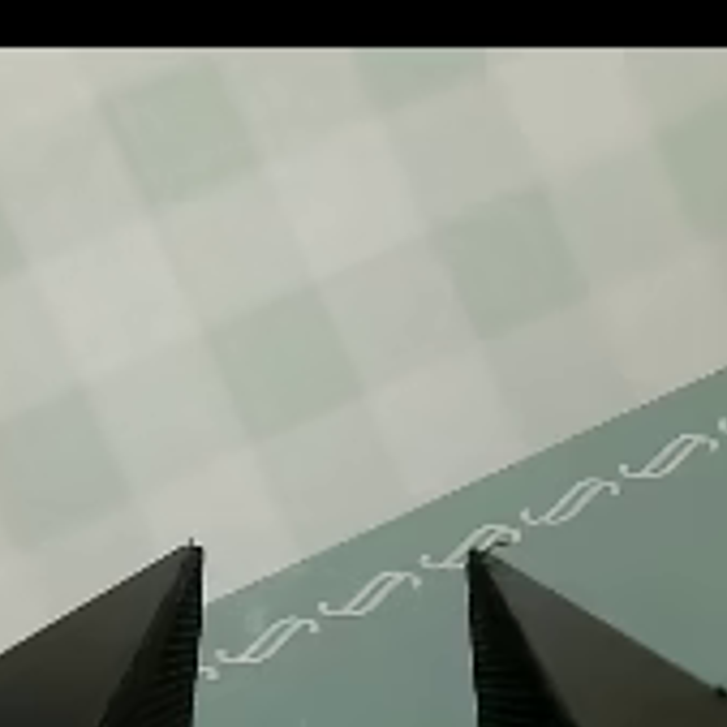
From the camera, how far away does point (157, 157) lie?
0.32m

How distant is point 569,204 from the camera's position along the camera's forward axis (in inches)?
13.12

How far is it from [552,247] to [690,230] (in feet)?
0.15

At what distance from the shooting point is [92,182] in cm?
32.2

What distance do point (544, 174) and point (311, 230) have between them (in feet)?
0.25

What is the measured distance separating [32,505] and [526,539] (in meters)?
0.15

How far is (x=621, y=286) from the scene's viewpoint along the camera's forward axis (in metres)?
0.33

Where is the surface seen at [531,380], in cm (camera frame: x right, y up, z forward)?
(5.3, -0.6, 32.9)

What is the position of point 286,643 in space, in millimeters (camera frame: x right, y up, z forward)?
(-24, -87, 317)

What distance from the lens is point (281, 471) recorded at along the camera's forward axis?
32.0 centimetres

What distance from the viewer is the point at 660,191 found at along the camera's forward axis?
336 mm

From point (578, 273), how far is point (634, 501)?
0.07 m

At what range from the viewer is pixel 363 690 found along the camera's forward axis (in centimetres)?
31.8

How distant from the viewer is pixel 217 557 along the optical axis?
0.32 metres

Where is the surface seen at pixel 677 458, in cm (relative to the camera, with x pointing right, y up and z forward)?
(10.0, -3.0, 33.0)

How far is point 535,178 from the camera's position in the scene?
33.3cm

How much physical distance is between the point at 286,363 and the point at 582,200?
10.8 cm

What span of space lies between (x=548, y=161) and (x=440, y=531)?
0.402 ft
